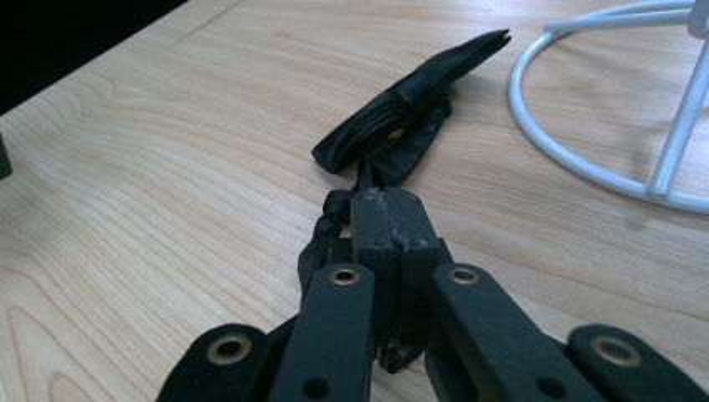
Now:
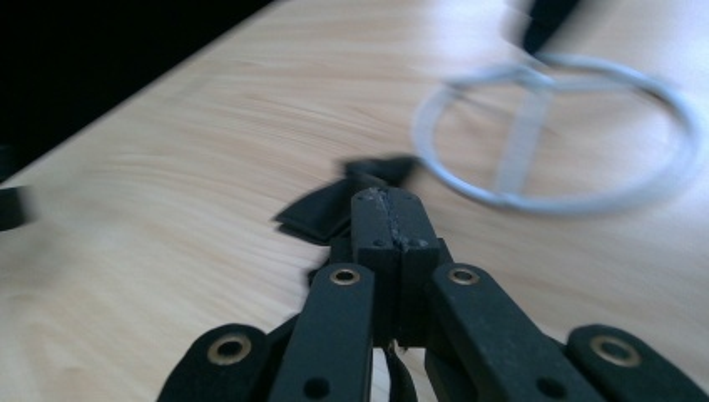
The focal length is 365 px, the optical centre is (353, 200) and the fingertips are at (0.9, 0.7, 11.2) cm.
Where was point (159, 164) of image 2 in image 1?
[172, 112]
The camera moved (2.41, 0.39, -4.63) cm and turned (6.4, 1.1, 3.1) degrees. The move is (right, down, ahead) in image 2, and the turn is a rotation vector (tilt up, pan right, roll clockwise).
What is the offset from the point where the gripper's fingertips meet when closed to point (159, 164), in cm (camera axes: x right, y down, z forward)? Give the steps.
Same point in image 1: (172, 112)
Lens distortion: small
Without the rotation = (172, 112) rotated by (-6.4, -1.1, -3.1) degrees = (163, 163)
Disparity in x = 163 − 159 = 4 px, too small to triangulate
Depth ≈ 28.7 cm
Right of the camera = (x − centre x) × depth ÷ focal length = (159 − 353) × 28.7 ÷ 365 = -15.3 cm
Down from the camera = (y − centre y) × depth ÷ focal length = (164 − 200) × 28.7 ÷ 365 = -2.8 cm
Offset = (right, down, depth) − fingertips = (-15.3, -2.8, 28.7) − (0.9, 0.7, 11.2) = (-16.2, -3.5, 17.5) cm
Between the fingers? no
